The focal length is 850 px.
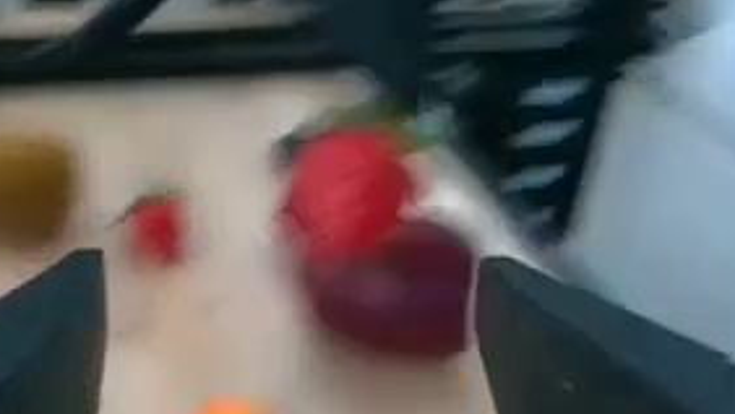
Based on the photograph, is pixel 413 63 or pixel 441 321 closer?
pixel 413 63

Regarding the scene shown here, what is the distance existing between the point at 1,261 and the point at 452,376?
0.23m

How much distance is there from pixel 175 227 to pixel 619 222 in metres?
1.78

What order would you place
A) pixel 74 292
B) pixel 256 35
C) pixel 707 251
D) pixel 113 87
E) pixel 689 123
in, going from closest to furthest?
1. pixel 74 292
2. pixel 113 87
3. pixel 256 35
4. pixel 707 251
5. pixel 689 123

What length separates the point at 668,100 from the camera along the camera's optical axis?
9.000ft

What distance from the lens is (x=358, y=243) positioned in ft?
1.25

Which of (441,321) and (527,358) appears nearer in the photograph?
(527,358)

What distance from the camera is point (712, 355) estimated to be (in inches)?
3.32

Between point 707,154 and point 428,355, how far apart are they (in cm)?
225.5

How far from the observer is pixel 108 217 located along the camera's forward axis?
18.48 inches

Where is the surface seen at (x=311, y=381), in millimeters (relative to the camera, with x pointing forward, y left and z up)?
(384, 27, -77)

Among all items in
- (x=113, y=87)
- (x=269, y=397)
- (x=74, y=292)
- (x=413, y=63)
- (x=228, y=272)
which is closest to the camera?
(x=74, y=292)

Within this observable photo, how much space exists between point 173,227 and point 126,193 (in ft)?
0.22

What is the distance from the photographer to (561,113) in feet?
2.52

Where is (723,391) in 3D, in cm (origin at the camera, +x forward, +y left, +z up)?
(7.7, -2.8, -1.5)

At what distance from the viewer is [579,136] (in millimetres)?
788

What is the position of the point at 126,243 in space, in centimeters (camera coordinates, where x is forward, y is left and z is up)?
(45.2, 13.3, -2.0)

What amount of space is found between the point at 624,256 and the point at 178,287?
1.68 m

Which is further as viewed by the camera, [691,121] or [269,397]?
[691,121]

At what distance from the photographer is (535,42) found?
0.73 metres

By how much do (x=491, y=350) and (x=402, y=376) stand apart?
0.29 m

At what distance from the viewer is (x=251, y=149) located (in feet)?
1.84

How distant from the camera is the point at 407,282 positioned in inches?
14.56
